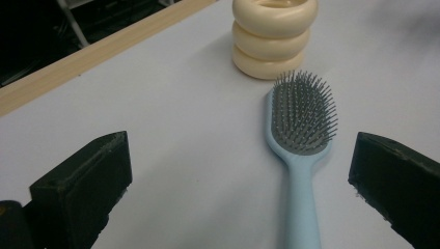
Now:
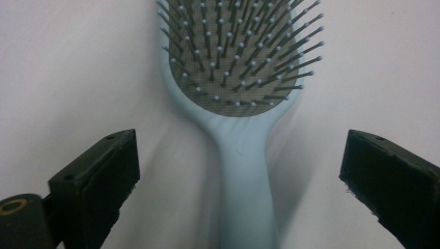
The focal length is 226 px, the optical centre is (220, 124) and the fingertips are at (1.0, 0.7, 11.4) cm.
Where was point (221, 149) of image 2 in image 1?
[290, 168]
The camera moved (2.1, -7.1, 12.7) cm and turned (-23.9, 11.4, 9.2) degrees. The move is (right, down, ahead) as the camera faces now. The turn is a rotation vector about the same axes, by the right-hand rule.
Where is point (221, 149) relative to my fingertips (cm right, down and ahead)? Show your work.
Same point in image 1: (290, 168)
Lens distortion: small
Corrected for the turn = (290, 168) rotated by (23.9, -11.4, -9.2) degrees = (242, 65)
Shift in y = 65 − 149 = -84 px
Pixels from centre = 65 − 124 = -59 px
Depth = (focal length × move down − pixels from centre × move ahead) / shift = (226 × (-7.1) − (-59) × 12.7) / (-84) = (-1604.6 − (-749.3)) / (-84) = -855.3 / (-84) = 10.2 cm
Right of the camera = (x − centre x) × depth / focal length = (221 − 220) × 10.2 / 226 = 0.0 cm
Down from the camera = (y − centre y) × depth / focal length = (149 − 124) × 10.2 / 226 = 1.1 cm
Offset = (right, down, depth) − fingertips = (0.0, 1.1, 10.2) − (1.0, 0.7, 11.4) = (-1.0, 0.4, -1.2) cm
Between the fingers? yes
